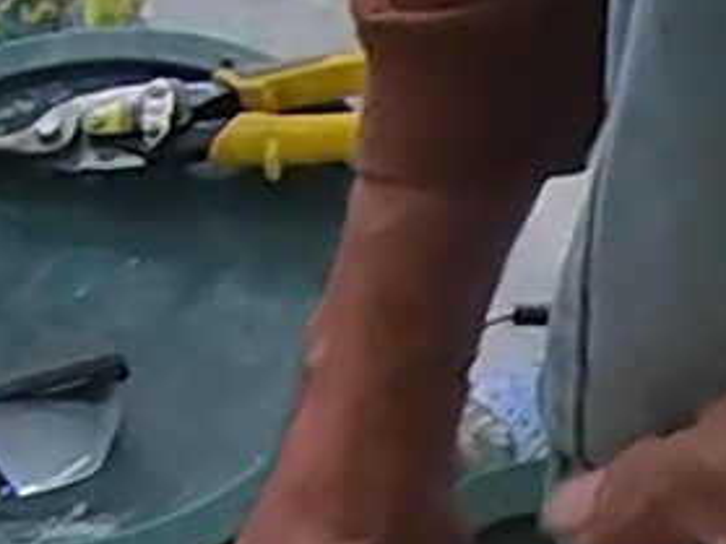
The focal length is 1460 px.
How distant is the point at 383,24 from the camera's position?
0.377 metres

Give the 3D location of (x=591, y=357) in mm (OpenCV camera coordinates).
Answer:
(51, 19, 324)

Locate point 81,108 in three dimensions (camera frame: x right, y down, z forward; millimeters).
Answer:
(-133, -77, 688)

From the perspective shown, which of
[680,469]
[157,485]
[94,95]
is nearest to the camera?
[680,469]

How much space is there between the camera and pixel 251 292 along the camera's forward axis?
64.4 cm

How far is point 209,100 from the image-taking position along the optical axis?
2.238 ft

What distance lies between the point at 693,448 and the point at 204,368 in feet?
1.217

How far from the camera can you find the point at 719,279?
27.6cm

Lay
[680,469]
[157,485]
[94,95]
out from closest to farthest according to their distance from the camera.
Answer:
[680,469] → [157,485] → [94,95]

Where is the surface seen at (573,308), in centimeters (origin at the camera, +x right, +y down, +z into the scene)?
(4.6, 0.8, 32.1)

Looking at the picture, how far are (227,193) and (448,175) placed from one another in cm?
29.6

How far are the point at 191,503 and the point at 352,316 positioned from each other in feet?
0.686

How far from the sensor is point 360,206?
394 millimetres

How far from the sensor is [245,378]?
619mm

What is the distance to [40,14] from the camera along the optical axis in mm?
1162

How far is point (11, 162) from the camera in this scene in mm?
691

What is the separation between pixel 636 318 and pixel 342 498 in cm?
12.4

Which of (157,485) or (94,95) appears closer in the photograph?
(157,485)

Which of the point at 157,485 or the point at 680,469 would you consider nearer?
the point at 680,469

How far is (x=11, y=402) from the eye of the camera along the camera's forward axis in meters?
0.599

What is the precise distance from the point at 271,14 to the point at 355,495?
896 millimetres

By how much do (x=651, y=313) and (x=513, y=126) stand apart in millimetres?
102
